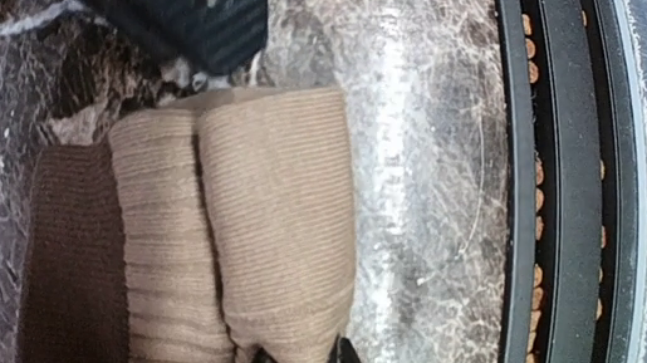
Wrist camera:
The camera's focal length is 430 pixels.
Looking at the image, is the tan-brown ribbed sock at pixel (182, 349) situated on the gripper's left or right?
Left.
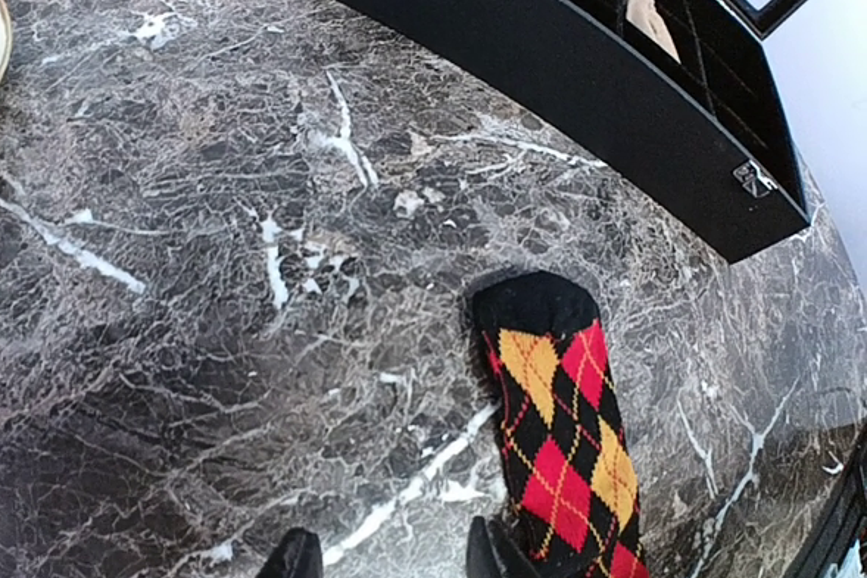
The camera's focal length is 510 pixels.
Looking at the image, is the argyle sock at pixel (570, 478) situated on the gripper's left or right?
Right.
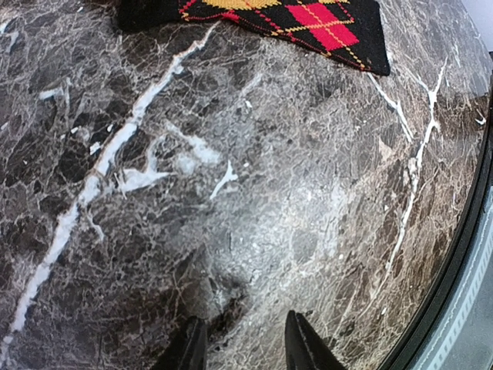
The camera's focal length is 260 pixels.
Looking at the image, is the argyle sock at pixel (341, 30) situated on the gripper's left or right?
Right.
